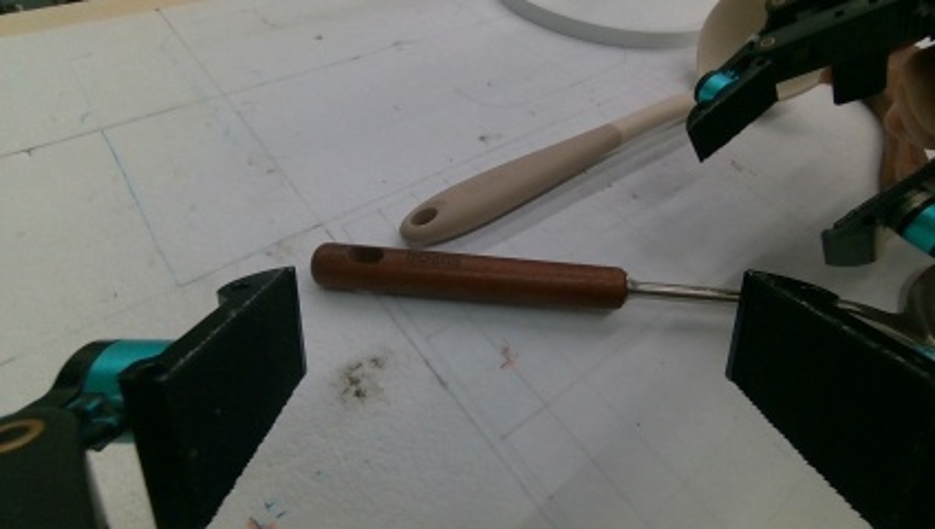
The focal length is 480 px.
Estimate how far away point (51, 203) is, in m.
0.219
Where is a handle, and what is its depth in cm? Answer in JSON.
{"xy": [384, 270], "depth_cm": 19.1}
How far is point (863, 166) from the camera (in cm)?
28.3
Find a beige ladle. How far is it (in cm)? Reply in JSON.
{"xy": [492, 192], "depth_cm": 22.4}
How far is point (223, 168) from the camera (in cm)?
24.2
